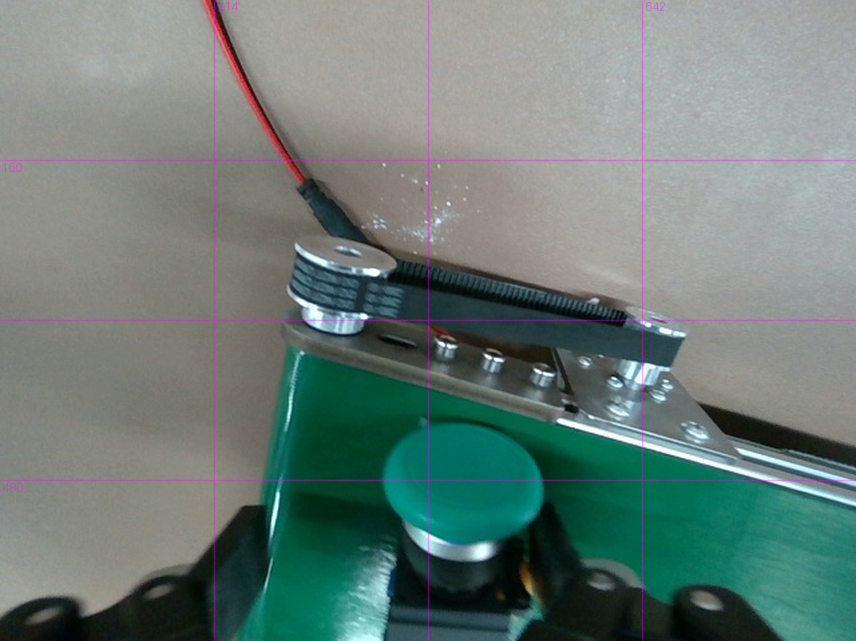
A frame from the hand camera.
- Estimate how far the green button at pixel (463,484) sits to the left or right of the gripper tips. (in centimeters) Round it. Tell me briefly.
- Looks like 2 cm to the right.
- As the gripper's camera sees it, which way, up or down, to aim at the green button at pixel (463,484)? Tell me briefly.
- Go up to aim at the green button at pixel (463,484).
